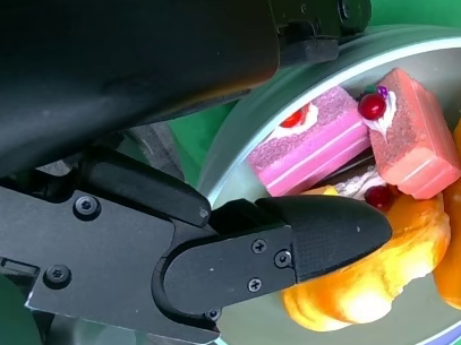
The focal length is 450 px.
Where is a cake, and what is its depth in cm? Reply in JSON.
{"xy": [417, 136], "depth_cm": 19.6}
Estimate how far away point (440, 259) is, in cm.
22.0
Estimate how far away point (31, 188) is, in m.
0.095
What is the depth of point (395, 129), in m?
0.206
